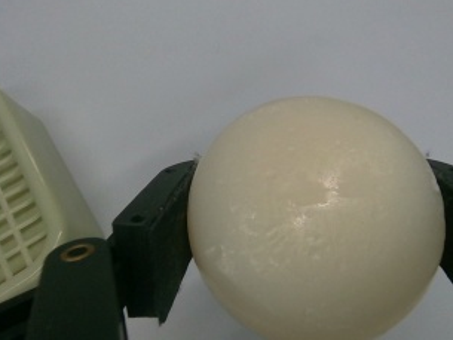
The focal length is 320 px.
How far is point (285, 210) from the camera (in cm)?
7.0
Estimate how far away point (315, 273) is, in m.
0.07
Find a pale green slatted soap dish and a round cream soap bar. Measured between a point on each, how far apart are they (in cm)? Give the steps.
Pale green slatted soap dish: at (24, 210), depth: about 15.1 cm
Round cream soap bar: at (317, 224), depth: about 6.9 cm
Gap across the image: about 12.8 cm
Depth gap = 15.1 - 6.9 = 8.2 cm
Distance = sqrt(gap across the image^2 + depth gap^2) = sqrt(12.8^2 + 8.2^2) = 15.2 cm
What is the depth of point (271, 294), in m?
0.07
